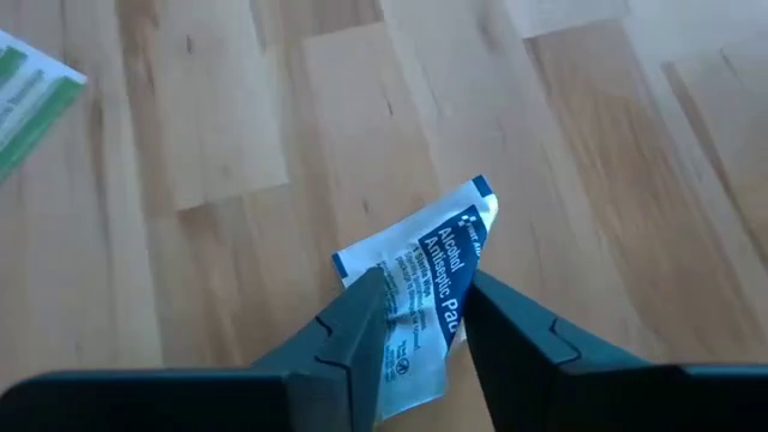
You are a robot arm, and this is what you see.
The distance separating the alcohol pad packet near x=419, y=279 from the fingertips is 1.6 centimeters.
